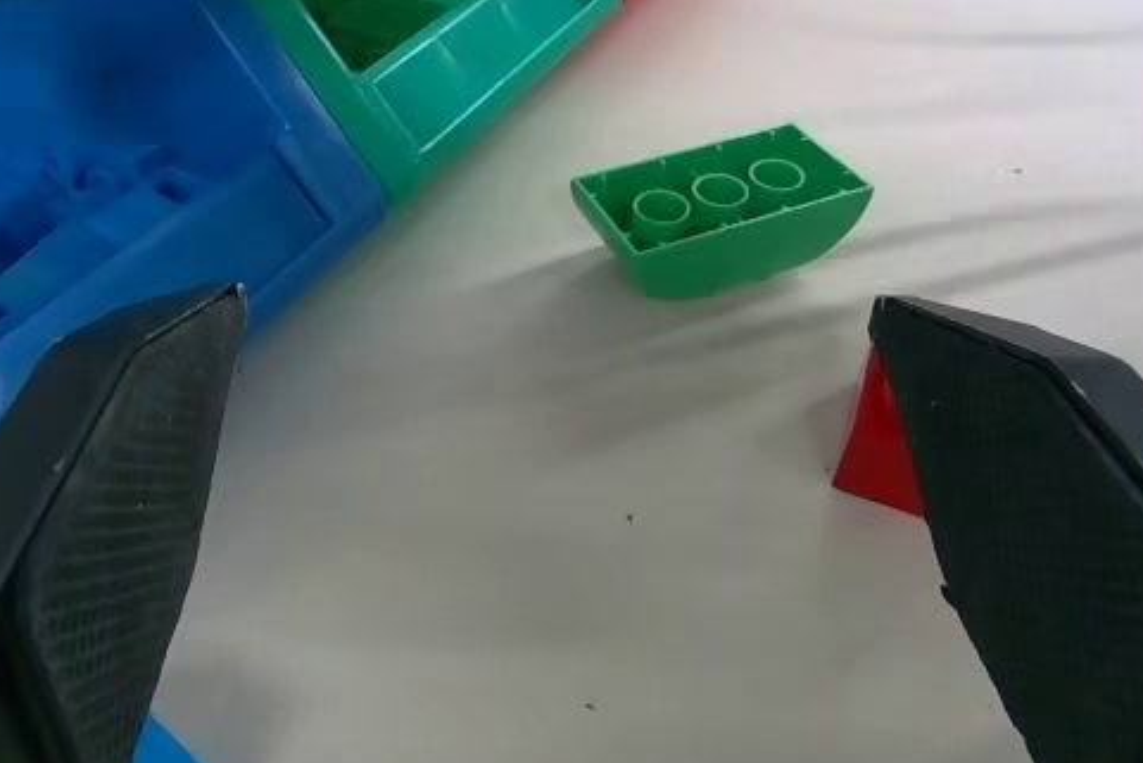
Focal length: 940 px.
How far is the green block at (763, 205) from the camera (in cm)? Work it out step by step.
Real size ≈ 5.7 cm
Edge pixels: (610, 244), (864, 180)
Size in pixels = √((864 - 610)² + (244 - 180)²) = 262 px
Distance = focal length × real size / size in pixels = 940 × 5.7 / 262 = 20.5 cm
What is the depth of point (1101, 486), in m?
0.066
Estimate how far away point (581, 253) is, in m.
0.225
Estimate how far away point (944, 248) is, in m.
0.217
